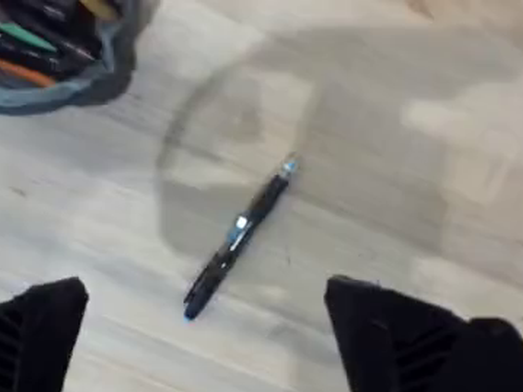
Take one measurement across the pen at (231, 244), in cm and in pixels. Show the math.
True span ≈ 14.3 cm
Edges: (183, 315), (294, 155)
Apparent span = √((294 - 183)² + (315 - 155)²) = 195 px
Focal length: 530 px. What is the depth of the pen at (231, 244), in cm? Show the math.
Distance from the camera = focal length · true span / apparent span = 530 · 14.3 / 195 = 38.9 cm
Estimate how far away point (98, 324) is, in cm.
42.2
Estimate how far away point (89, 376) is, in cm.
43.8
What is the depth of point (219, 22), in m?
0.343
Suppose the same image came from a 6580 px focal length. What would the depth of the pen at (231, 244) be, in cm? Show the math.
Distance from the camera = focal length · true span / apparent span = 6580 · 14.3 / 195 = 482.5 cm
